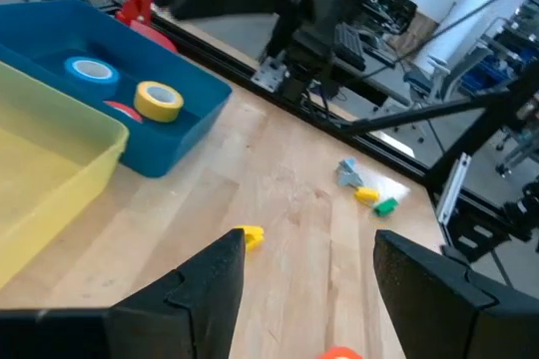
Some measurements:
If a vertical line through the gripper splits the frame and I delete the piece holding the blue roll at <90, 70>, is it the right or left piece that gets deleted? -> left
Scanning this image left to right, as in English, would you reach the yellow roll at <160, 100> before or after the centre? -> before
